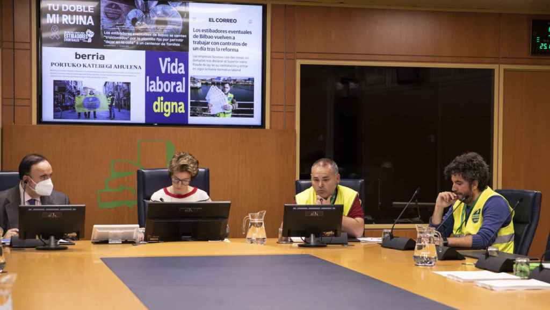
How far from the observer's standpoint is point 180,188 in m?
5.02

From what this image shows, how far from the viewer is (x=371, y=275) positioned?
3.02 m

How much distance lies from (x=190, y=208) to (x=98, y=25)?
2.76 metres

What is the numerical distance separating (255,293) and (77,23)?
4392 mm

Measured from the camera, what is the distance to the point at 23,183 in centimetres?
462

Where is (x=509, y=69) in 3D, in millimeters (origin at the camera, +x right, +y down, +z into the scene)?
(2406, -877, 7023)

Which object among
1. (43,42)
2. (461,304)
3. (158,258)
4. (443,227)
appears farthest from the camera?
(43,42)

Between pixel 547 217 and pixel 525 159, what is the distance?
0.65 meters

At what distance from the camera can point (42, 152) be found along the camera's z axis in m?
6.02

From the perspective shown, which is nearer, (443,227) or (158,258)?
(158,258)

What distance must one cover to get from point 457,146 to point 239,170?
7.53 ft

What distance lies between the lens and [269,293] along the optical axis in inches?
102

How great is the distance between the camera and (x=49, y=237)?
4.00m

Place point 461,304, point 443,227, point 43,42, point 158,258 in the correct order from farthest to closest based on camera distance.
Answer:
point 43,42 → point 443,227 → point 158,258 → point 461,304

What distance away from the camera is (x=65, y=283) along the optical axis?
277 cm

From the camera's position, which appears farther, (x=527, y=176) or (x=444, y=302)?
(x=527, y=176)

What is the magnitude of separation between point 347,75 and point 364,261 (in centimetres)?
356

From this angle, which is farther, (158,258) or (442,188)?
(442,188)

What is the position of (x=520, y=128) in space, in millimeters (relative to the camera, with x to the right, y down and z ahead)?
(2520, -268, 7051)

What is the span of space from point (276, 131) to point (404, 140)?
137 centimetres

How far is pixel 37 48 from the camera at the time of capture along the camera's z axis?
20.1 feet

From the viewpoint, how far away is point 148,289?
2.66 metres

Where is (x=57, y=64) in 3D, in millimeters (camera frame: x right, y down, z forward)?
(-1962, -815, 6180)
